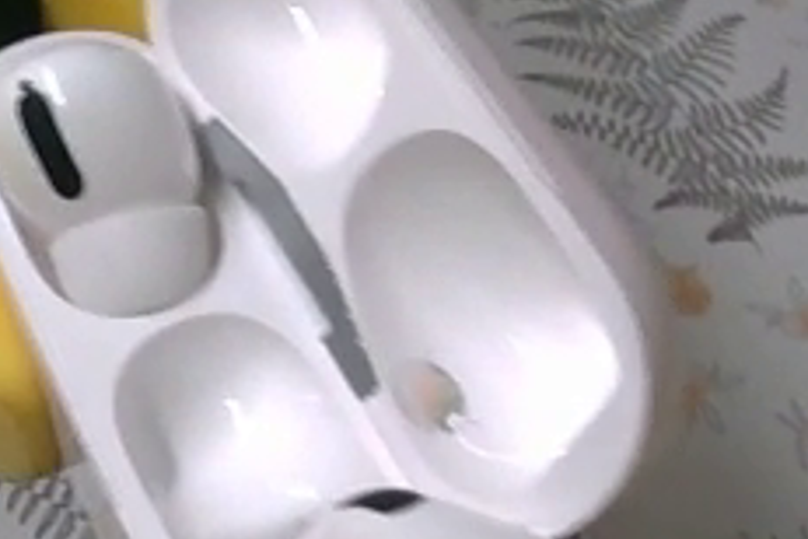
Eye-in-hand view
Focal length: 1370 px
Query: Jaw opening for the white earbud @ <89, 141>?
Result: I'd put it at 1.5cm.
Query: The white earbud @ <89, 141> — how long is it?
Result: around 2.1cm
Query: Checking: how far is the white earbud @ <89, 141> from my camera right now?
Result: The white earbud @ <89, 141> sits about 10.2cm away.
